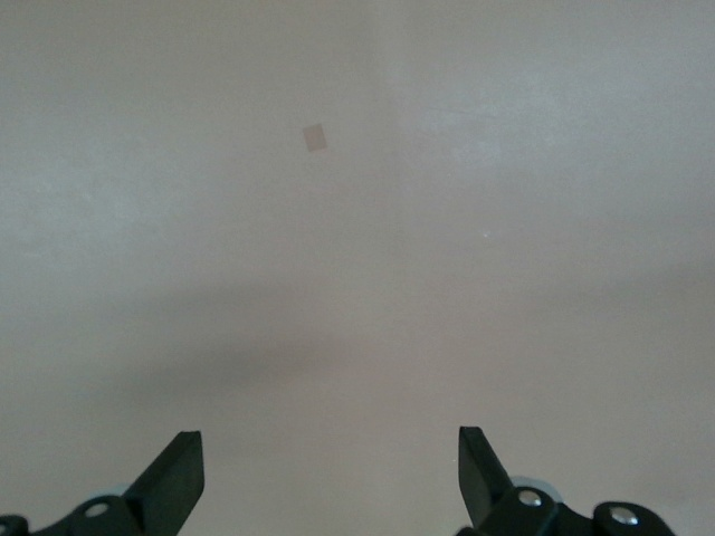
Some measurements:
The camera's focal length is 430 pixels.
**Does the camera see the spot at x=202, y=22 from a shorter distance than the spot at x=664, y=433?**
yep

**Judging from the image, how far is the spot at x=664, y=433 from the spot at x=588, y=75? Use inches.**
19.5 in

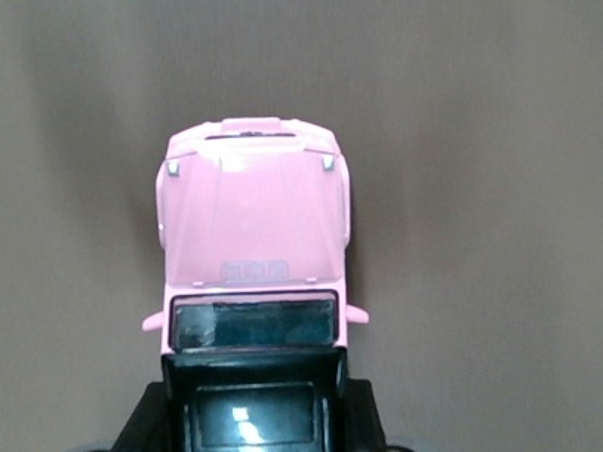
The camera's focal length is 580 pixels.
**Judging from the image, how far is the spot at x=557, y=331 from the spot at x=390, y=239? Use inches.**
2.5 in

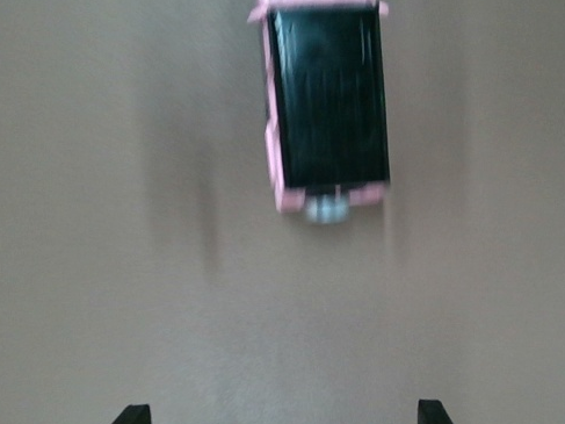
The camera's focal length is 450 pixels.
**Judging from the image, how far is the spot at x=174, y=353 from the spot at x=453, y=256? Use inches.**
6.0 in

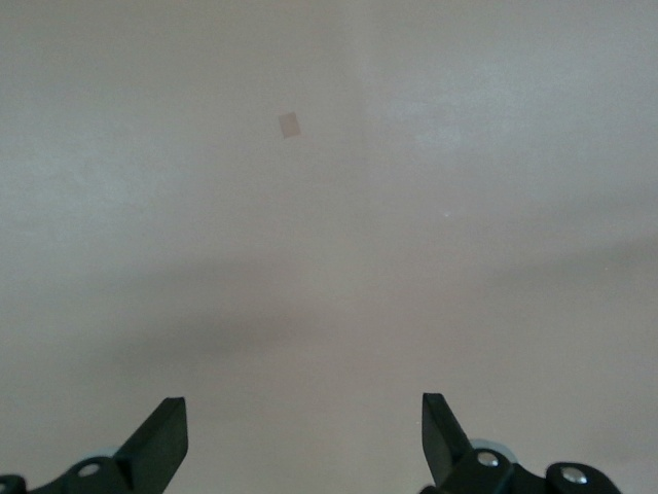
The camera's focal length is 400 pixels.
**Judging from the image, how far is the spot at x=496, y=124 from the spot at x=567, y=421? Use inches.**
18.1 in

